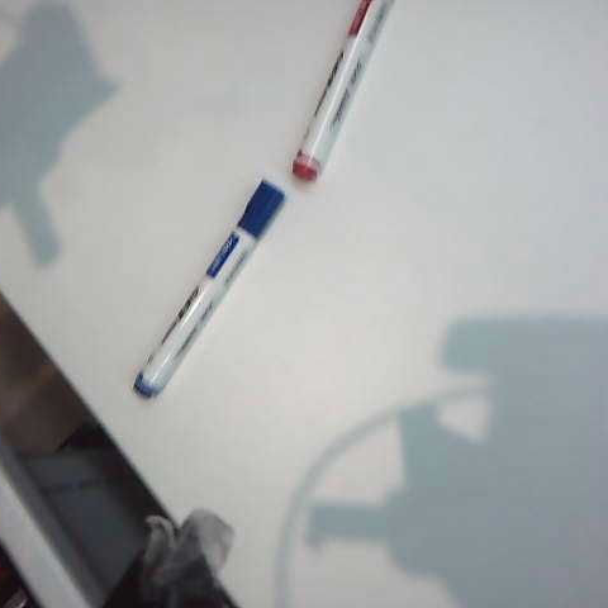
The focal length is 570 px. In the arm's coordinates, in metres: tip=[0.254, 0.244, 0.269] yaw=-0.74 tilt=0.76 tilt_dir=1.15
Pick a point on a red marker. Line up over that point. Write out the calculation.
Red marker: at (338, 89)
Spot straight below the gripper: (340, 437)
Gap right in the image ~ 0.004 m
Gap up in the image ~ 0.194 m
Image right, in the arm's axes = (cos(yaw), sin(yaw)) = (cos(-0.74), sin(-0.74)) = (0.738, -0.674)
Image up, in the arm's axes = (-sin(yaw), cos(yaw)) = (0.674, 0.738)
Move = gap right * image right + gap up * image up = 0.004 * (0.738, -0.674) + 0.194 * (0.674, 0.738) = (0.134, 0.140) m
Target = tip + move = (0.254, 0.244) + (0.134, 0.140) = (0.388, 0.384) m
Distance to move = sqrt(0.134**2 + 0.140**2) = 0.194 m
Lined up to begin with (within 0.02 m)? 0.194 >= 0.02, so no
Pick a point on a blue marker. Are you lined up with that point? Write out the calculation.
Blue marker: at (205, 291)
Spot straight below the gripper: (340, 437)
Gap right in the image ~ -0.076 m
Gap up in the image ~ 0.081 m
Image right, in the arm's axes = (cos(yaw), sin(yaw)) = (cos(-0.74), sin(-0.74)) = (0.738, -0.674)
Image up, in the arm's axes = (-sin(yaw), cos(yaw)) = (0.674, 0.738)
Move = gap right * image right + gap up * image up = -0.076 * (0.738, -0.674) + 0.081 * (0.674, 0.738) = (-0.001, 0.111) m
Target = tip + move = (0.254, 0.244) + (-0.001, 0.111) = (0.253, 0.355) m
Distance to move = sqrt((-0.001)**2 + 0.111**2) = 0.111 m
Lined up (within 0.02 m)? 0.111 >= 0.02, so no
